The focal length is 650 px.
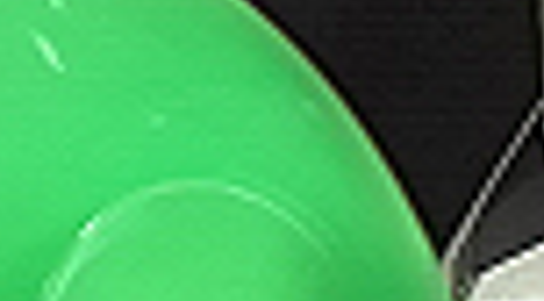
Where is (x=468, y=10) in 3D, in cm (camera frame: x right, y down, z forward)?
(13.2, -9.4, 42.7)

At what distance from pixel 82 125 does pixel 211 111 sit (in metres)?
0.042

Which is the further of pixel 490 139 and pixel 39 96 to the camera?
pixel 490 139

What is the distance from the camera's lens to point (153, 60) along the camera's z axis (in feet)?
0.572

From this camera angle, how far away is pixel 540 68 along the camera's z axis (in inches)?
15.81

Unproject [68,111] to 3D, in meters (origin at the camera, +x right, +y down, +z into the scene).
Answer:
(-0.058, -0.011, 0.190)

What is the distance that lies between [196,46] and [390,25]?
304 mm

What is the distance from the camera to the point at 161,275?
0.623 feet

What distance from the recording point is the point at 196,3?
0.518 feet

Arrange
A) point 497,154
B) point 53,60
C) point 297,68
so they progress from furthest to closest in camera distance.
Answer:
point 497,154
point 53,60
point 297,68

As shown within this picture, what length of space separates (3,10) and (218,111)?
0.212 ft

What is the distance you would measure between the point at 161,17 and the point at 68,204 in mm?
68

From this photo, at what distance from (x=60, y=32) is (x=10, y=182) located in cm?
4.9

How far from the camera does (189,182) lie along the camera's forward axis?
191 mm

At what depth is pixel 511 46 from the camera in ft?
1.346

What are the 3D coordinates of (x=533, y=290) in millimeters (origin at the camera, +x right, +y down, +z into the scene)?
(280, 150, 677)

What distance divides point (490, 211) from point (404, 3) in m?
0.154

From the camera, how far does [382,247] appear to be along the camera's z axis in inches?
5.52

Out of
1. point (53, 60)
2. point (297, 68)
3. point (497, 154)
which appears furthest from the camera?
point (497, 154)

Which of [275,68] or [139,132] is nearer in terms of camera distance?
[275,68]

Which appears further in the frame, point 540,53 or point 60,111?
point 540,53

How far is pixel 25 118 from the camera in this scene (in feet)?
0.630

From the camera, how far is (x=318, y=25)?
0.463 meters
